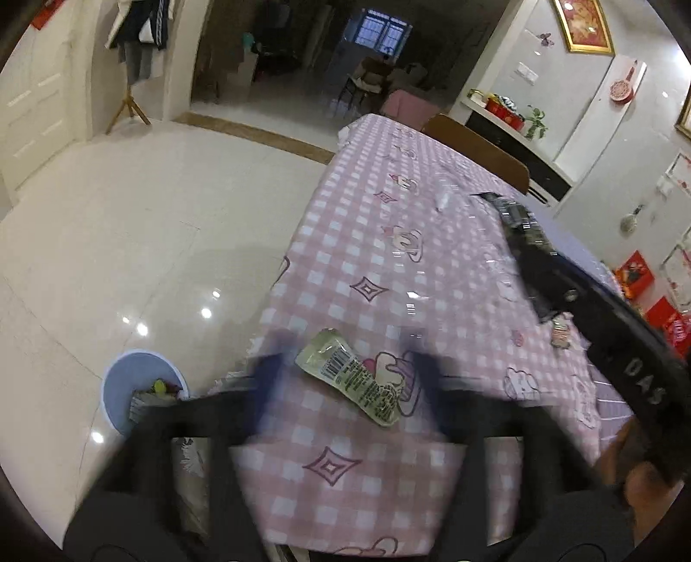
Next: the surface at (312, 285) or the surface at (461, 70), which is closer to the camera? surface at (312, 285)
Using depth, how far is the surface at (381, 461) from the surface at (388, 465) (mm)? Digits only. 6
How far does the surface at (543, 106) lie from the point of view of this shot (mm)? Digits only. 1197
How far back from the lens is the surface at (356, 194) (mm)? Digits only. 326
